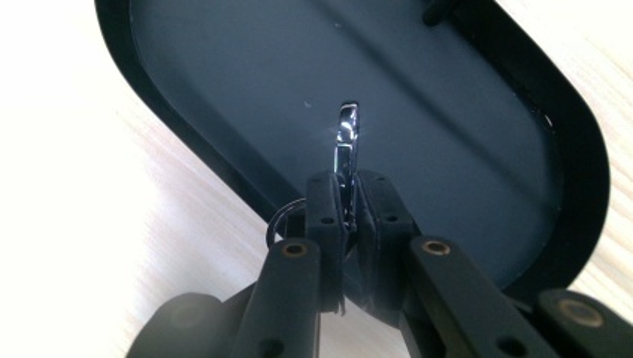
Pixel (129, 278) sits 20 cm from the camera.
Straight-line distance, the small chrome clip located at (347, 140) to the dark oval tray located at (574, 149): 15 cm.
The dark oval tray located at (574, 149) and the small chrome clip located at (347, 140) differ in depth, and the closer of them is the small chrome clip.
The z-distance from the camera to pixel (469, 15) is 17 cm.
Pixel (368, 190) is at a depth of 9 cm.
